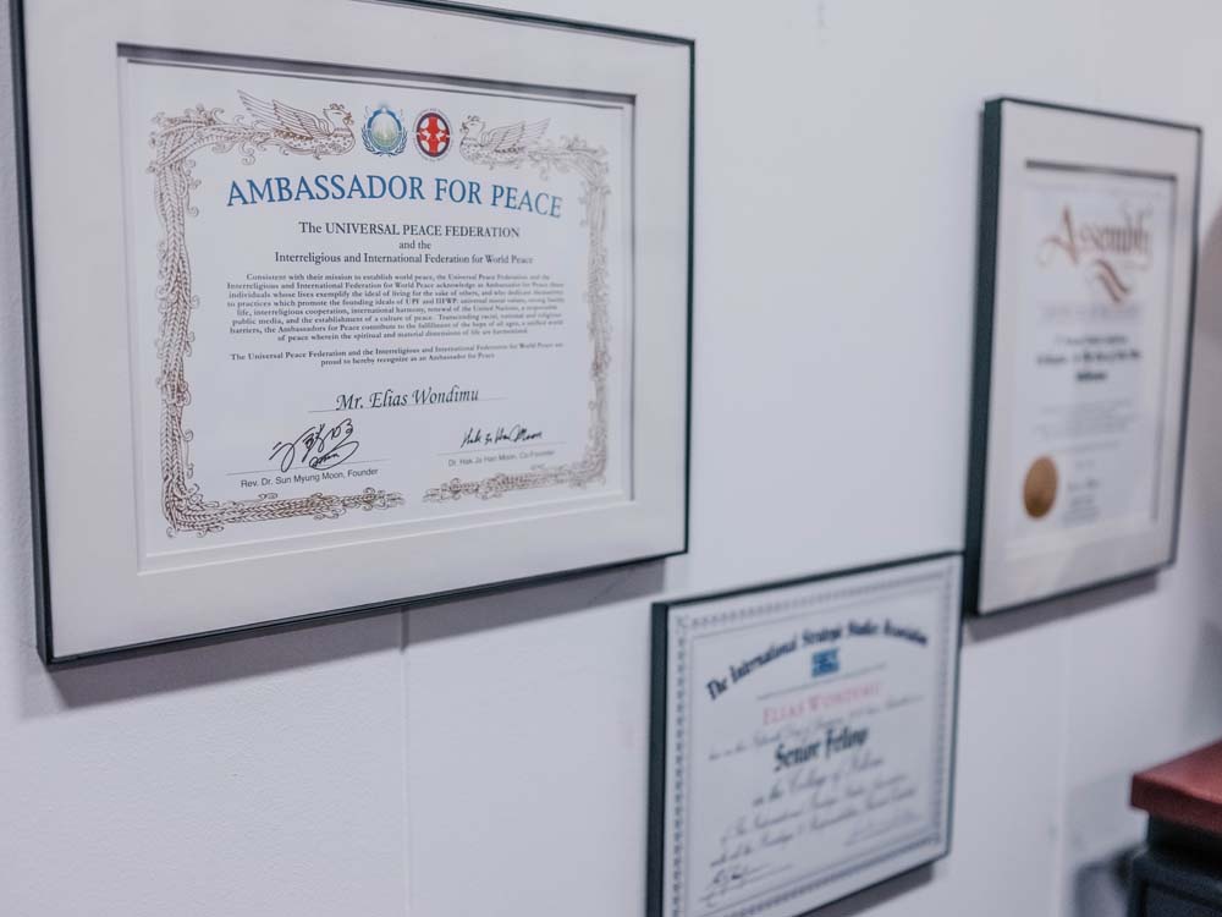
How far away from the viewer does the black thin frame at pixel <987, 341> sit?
1315 millimeters
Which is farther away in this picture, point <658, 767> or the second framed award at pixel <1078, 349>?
the second framed award at pixel <1078, 349>
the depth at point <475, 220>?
1018 millimeters
